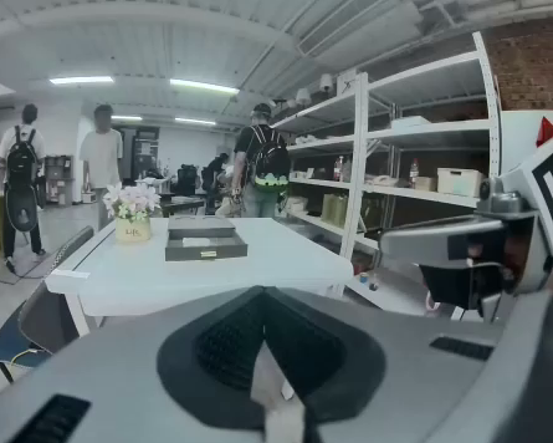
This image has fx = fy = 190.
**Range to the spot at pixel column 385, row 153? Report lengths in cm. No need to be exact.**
The camera is 179 cm from the spot at pixel column 385, row 153.

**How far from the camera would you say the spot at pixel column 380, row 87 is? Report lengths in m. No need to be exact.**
Roughly 1.23 m from the viewpoint.

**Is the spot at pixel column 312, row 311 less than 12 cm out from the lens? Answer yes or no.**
yes

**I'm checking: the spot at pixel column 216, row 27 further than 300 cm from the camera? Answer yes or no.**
no

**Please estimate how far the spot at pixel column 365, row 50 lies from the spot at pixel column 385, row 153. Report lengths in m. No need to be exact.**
That's roughly 1.27 m.

